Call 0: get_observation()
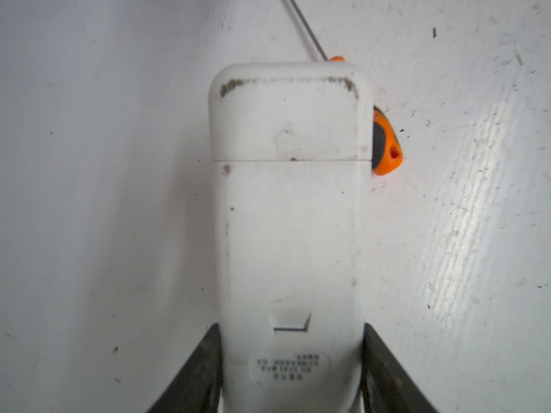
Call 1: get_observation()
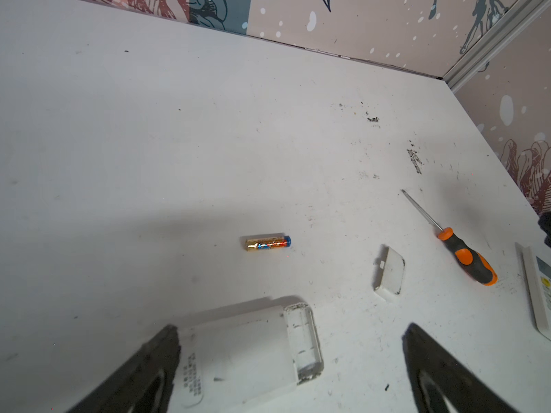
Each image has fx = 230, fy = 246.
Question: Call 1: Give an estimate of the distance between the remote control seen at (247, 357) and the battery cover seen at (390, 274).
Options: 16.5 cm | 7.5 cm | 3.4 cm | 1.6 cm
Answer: 16.5 cm

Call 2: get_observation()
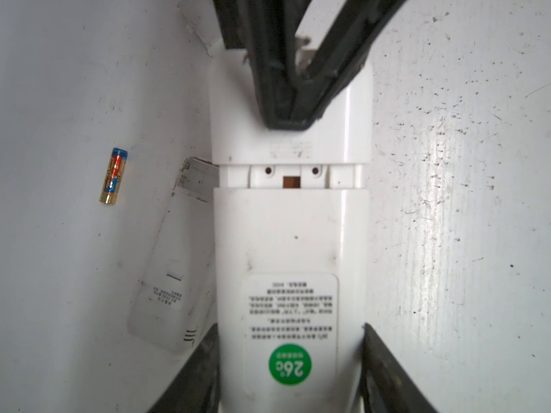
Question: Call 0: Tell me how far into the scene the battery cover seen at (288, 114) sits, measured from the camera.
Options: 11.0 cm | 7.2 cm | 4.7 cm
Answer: 7.2 cm

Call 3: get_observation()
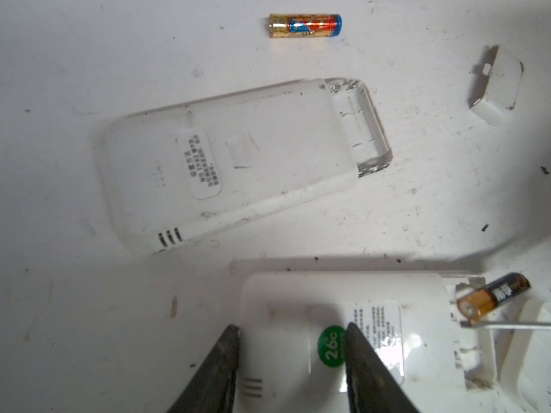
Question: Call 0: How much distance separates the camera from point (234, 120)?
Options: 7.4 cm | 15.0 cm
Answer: 7.4 cm

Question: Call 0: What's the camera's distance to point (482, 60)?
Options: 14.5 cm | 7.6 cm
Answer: 14.5 cm

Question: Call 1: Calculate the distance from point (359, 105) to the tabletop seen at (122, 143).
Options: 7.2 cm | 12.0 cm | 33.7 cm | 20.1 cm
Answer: 33.7 cm

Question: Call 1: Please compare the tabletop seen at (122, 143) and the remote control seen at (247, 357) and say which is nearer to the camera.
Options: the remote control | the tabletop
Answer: the remote control

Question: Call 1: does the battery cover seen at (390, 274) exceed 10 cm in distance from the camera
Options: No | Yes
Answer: Yes

